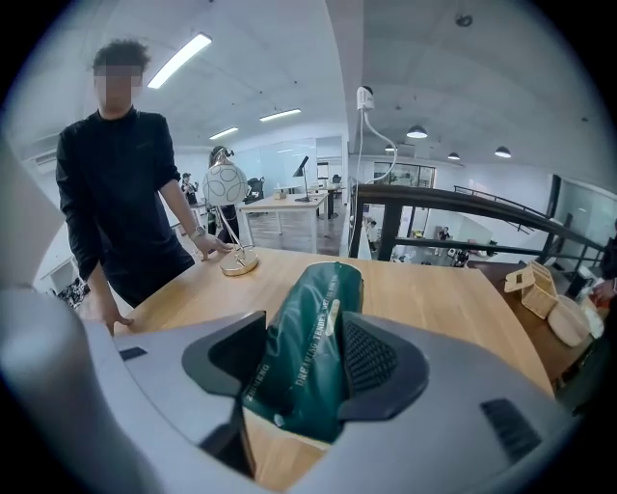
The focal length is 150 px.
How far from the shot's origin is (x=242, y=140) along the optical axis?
426.8 centimetres

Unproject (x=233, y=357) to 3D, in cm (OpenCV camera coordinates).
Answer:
(-3.8, 5.9, 6.0)

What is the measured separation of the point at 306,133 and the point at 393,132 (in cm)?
297.7

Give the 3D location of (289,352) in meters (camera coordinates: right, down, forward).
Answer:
(-0.011, 0.067, 0.077)

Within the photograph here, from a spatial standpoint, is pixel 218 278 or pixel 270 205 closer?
pixel 218 278

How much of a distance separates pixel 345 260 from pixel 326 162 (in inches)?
194.88

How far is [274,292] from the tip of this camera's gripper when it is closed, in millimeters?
326

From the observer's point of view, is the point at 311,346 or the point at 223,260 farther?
the point at 223,260

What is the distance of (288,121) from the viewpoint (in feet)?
12.152

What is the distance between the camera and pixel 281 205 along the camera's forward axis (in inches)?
63.61

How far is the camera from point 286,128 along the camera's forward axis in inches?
153.53

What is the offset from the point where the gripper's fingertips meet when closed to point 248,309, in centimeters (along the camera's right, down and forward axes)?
(-15.0, 12.2, 24.5)

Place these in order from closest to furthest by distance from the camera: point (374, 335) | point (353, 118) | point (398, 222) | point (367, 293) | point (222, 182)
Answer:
point (374, 335)
point (222, 182)
point (367, 293)
point (398, 222)
point (353, 118)

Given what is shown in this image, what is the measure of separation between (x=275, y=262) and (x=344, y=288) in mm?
467

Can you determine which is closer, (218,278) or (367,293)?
(367,293)

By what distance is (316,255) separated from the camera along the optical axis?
584 millimetres

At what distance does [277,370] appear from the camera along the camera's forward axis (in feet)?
0.227

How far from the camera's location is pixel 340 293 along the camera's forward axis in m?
0.107

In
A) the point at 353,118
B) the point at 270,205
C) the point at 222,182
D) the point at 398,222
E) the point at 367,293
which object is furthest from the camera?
the point at 353,118

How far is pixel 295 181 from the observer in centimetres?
457.0

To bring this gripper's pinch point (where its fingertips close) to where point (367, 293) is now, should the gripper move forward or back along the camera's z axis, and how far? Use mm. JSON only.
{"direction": "forward", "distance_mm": 271}

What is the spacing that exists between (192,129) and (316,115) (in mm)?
4179

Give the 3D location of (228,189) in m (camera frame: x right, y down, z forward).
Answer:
(-0.206, -0.141, 0.344)

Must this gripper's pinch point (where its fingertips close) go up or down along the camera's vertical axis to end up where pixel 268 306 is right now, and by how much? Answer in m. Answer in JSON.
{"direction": "down", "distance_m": 0.113}

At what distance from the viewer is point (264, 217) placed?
13.420 feet

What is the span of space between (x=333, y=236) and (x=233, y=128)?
4.947m

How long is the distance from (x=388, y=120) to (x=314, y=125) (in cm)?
229.8
